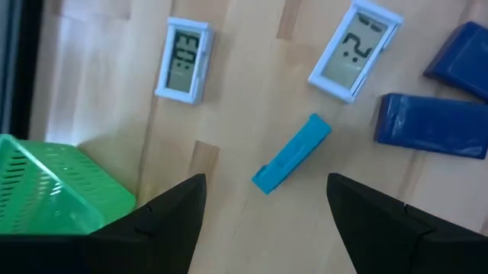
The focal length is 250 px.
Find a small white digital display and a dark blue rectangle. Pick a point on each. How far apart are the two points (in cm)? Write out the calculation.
Small white digital display: at (364, 30), depth ≈ 16.0 cm
Dark blue rectangle: at (429, 124), depth ≈ 15.4 cm
Gap across the image ≈ 7.2 cm
Depth gap = 16.0 − 15.4 = 0.6 cm
Distance = √(gap across the image² + depth gap²) = √(7.2² + 0.6²) = 7.2 cm
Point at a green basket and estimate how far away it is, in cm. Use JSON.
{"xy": [63, 198], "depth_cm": 25.2}
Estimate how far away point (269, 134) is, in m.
0.195
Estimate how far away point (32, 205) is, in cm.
24.7
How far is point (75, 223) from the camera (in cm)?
25.2
